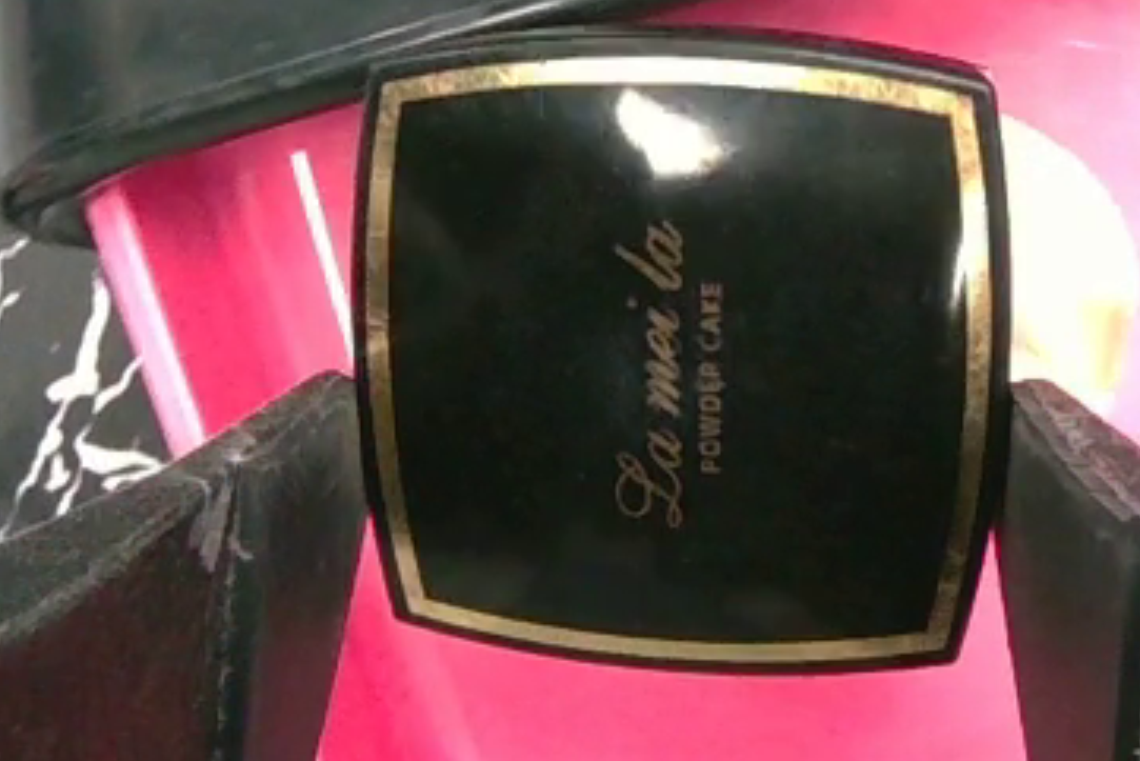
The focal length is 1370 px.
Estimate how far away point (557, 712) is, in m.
0.212
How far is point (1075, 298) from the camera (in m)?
0.186
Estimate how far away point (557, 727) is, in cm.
21.3
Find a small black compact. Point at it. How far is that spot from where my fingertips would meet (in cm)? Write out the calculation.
Where the fingertips would meet: at (678, 407), depth: about 14.9 cm
Small black compact: at (686, 213), depth: about 13.1 cm
Ahead = object depth - fingertip depth = 13.1 - 14.9 = -1.8 cm
Right of the fingertips: about 0.2 cm
Down from the fingertips: about -2.1 cm
Distance = sqrt(ahead^2 + right^2 + down^2) = sqrt((-1.8)^2 + 0.2^2 + (-2.1)^2) = 2.8 cm
